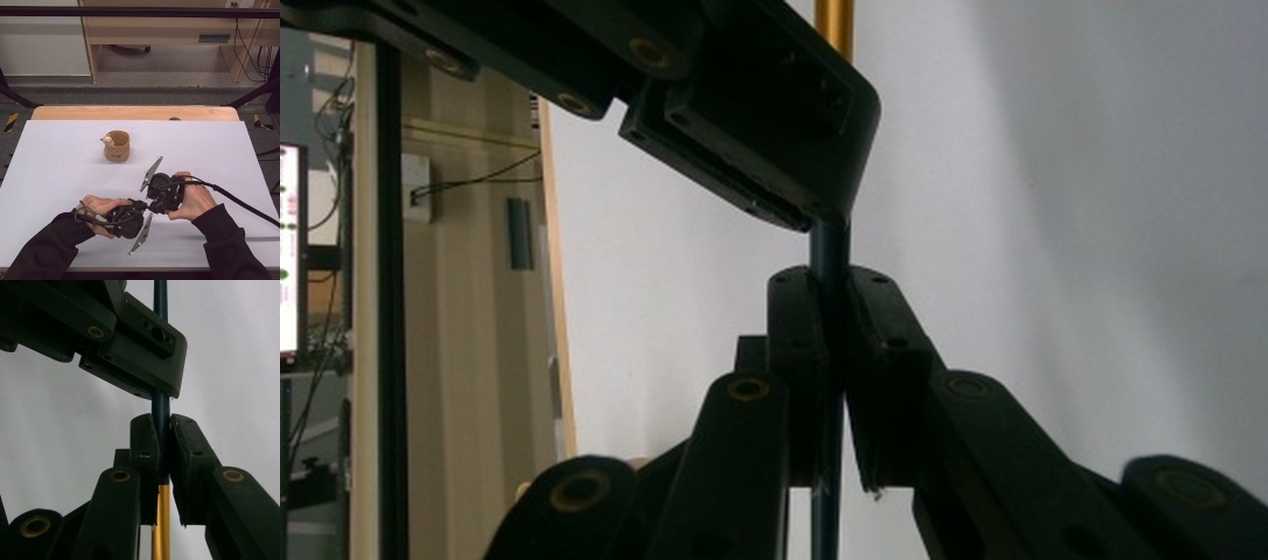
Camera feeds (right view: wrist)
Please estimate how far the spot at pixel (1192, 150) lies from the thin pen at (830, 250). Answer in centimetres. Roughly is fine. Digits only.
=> 9
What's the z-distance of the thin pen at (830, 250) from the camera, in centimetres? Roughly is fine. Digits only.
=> 9
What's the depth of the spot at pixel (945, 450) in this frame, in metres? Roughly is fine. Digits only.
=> 0.07
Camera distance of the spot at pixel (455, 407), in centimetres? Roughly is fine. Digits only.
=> 122
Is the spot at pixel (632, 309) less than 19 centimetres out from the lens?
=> No.
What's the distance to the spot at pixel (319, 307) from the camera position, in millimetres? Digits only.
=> 1432
